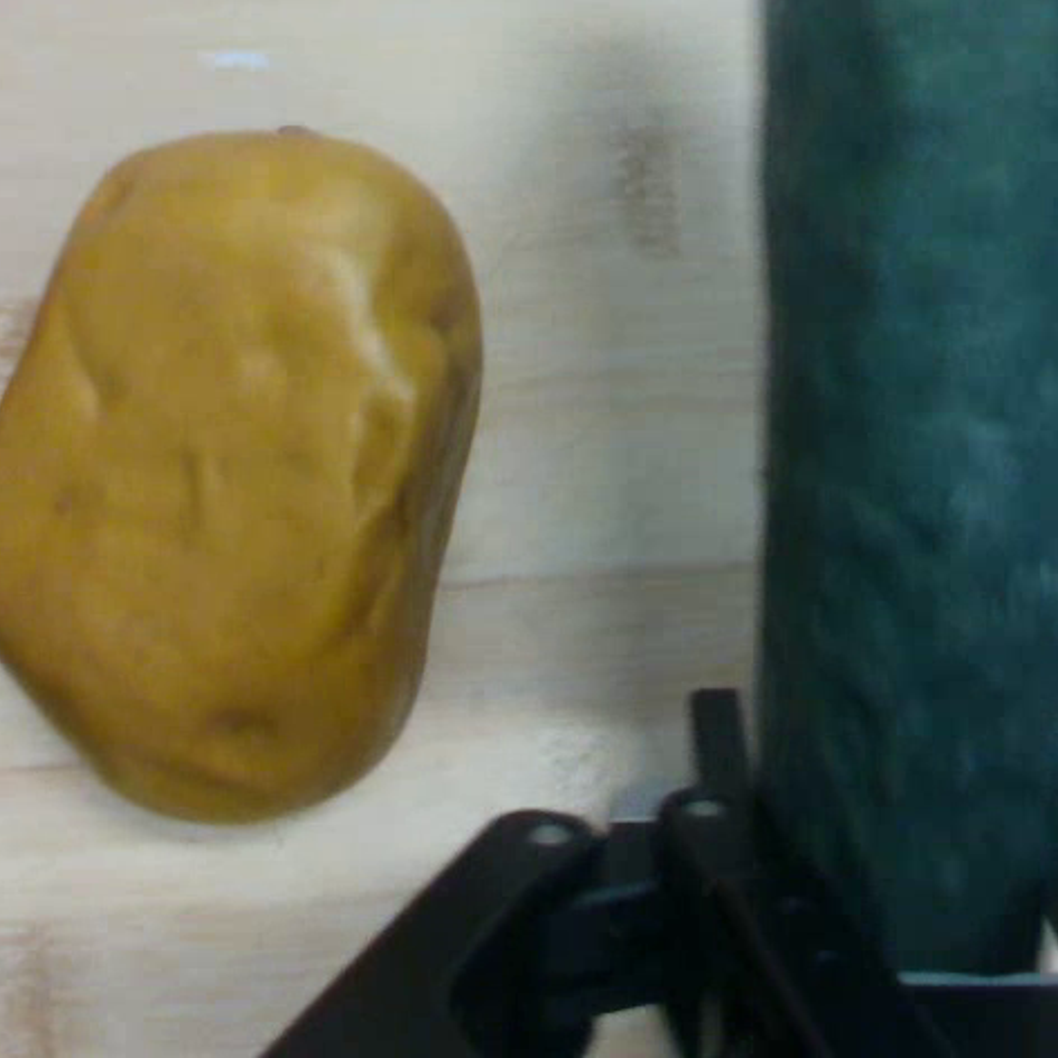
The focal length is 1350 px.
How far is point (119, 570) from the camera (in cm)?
16.8
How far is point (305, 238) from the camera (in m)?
0.171
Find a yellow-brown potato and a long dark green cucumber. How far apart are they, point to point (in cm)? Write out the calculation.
Yellow-brown potato: pixel (234, 465), depth ≈ 16.8 cm
Long dark green cucumber: pixel (935, 433), depth ≈ 12.3 cm
Difference across the image ≈ 7.7 cm
Depth difference = 16.8 - 12.3 = 4.5 cm
Distance = √(difference across the image² + depth difference²) = √(7.7² + 4.5²) = 8.9 cm
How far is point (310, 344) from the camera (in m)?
0.169
